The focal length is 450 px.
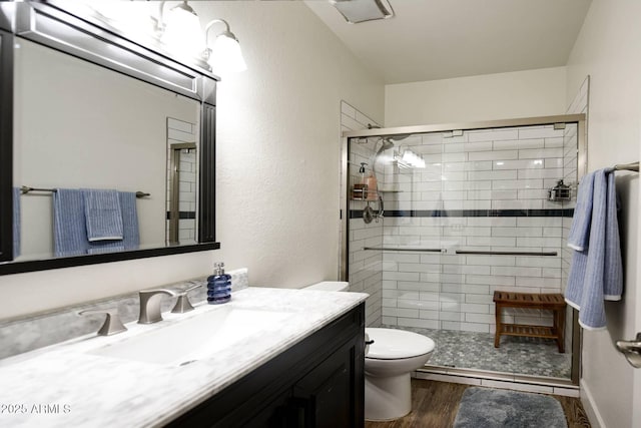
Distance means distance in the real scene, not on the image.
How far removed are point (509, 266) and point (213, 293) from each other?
2.32 metres

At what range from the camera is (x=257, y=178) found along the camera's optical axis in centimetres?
215

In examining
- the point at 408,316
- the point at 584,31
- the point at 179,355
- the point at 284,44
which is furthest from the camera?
the point at 408,316

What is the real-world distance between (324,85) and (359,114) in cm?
73

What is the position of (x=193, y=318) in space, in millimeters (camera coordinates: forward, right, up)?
(1453, -408, -335)

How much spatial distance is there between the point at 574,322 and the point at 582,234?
3.70 ft

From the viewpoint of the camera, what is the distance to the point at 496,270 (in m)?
3.23

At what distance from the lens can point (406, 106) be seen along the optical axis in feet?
14.0

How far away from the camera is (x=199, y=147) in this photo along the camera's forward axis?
174cm

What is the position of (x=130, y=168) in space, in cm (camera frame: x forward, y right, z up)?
(141, -59, 14)

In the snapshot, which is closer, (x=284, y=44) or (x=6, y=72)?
(x=6, y=72)

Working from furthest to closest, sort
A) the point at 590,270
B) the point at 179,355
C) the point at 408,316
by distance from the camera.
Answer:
the point at 408,316, the point at 590,270, the point at 179,355

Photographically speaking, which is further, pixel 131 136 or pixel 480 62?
pixel 480 62

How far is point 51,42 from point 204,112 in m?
0.64

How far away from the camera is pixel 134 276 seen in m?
1.45

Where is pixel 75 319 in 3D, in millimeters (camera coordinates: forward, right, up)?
(1194, -648, -278)

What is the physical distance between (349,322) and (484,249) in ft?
6.10

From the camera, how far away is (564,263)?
299 centimetres

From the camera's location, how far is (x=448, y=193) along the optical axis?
3.22 m

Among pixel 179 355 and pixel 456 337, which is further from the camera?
pixel 456 337

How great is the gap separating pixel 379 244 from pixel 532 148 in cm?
125

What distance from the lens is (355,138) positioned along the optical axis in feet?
11.0

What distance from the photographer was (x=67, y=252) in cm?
121
